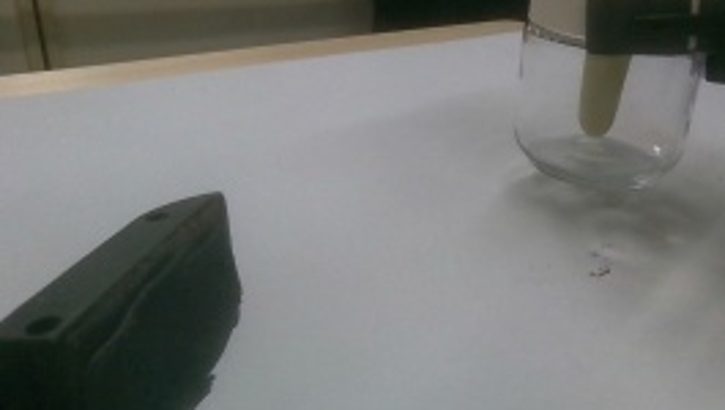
In terms of depth, which comes first from the camera: pixel (518, 356) or pixel (343, 148)? pixel (518, 356)
how far pixel (677, 173) from pixel (343, 148)
(in centimeters) 20.8 centimetres
Can you tell how far pixel (633, 58) is from the camera? (in centimeters) 23.7 centimetres
